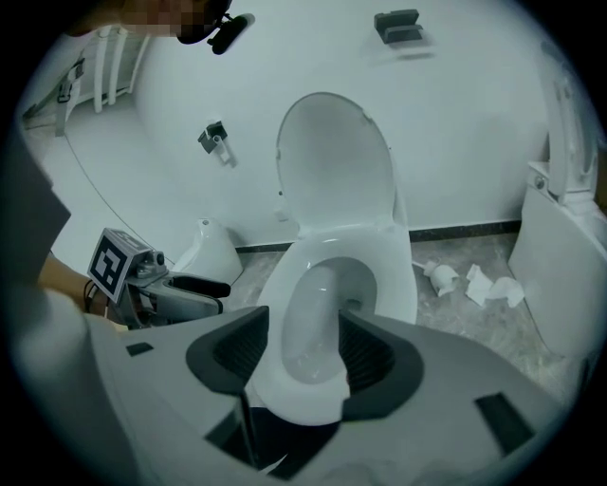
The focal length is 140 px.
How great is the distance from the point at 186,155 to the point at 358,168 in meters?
1.40

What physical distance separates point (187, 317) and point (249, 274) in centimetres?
116.1

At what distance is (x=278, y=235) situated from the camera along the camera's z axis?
1143mm

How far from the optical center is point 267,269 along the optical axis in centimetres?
114.8

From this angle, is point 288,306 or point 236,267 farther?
point 236,267

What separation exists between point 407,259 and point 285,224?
0.87 m

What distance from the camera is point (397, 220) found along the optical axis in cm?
35.1

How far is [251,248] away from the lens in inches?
54.54

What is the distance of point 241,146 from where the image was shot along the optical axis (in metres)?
0.74

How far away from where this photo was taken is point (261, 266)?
1.21 meters

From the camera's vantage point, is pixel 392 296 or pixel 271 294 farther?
pixel 271 294

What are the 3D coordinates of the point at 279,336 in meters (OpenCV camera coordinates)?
(-0.057, 0.211, 0.274)

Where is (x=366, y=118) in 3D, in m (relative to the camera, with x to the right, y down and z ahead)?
(0.153, -0.305, 0.277)

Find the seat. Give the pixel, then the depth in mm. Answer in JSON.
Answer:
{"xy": [389, 284], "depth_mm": 246}

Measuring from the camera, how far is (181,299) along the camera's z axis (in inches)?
4.44

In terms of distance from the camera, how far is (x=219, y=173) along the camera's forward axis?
3.050ft

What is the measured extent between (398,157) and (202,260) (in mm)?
1388

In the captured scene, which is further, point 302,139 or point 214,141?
point 214,141
